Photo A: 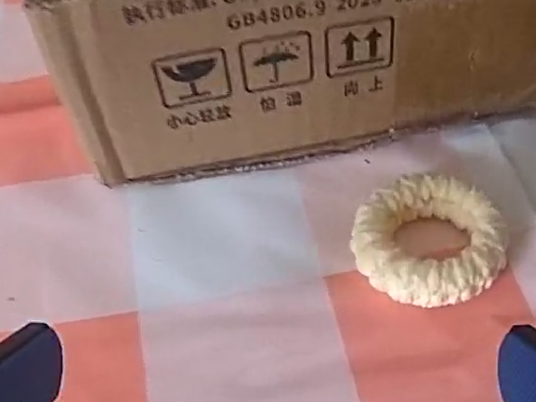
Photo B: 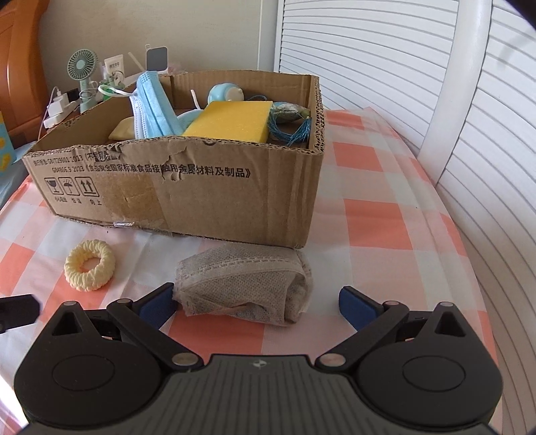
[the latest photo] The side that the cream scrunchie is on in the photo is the left.
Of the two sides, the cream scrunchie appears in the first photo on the right.
